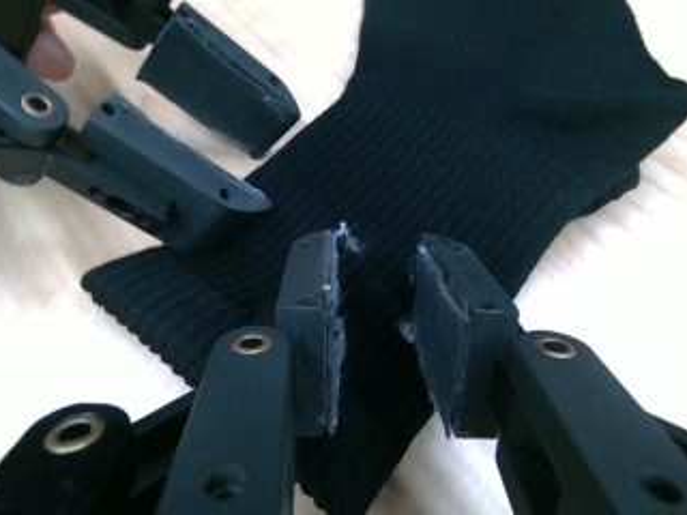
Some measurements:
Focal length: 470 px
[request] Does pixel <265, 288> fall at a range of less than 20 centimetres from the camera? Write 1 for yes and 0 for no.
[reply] 1
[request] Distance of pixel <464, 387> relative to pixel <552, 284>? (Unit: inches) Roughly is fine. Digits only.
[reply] 2
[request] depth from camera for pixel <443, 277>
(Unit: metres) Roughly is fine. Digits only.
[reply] 0.08
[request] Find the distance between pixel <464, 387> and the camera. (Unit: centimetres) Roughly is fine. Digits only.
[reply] 7
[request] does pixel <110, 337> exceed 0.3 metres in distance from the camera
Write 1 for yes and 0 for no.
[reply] 0
